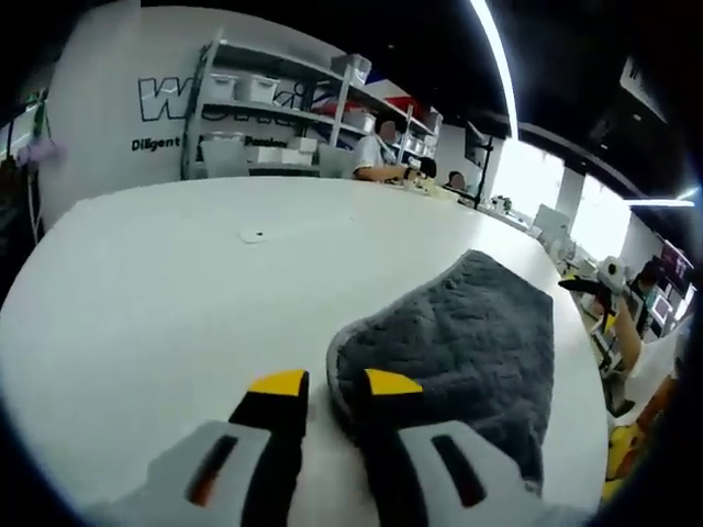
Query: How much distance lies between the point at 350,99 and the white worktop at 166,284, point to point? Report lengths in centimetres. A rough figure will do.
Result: 349
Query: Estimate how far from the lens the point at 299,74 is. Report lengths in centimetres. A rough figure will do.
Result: 191
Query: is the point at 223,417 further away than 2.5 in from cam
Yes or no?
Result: yes
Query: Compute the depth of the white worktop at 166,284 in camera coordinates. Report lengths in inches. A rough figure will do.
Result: 8
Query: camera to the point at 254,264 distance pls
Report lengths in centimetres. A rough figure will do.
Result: 28
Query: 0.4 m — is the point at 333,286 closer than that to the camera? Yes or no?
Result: yes
